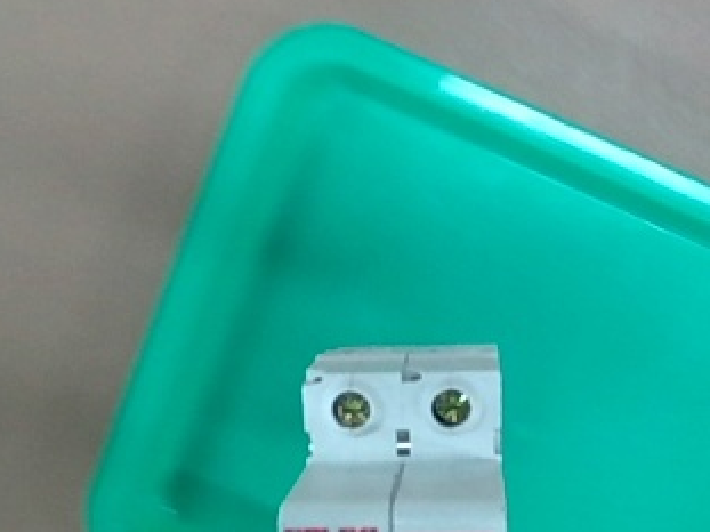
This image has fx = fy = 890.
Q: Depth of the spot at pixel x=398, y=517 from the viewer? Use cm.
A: 13.8 cm
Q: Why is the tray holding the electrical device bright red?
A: The tray isn't red; it is green.
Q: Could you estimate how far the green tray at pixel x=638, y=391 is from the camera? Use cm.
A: 37.8 cm
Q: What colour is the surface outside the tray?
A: Greyish brown
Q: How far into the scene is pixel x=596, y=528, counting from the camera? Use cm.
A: 39.1 cm
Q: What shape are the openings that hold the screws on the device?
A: Round
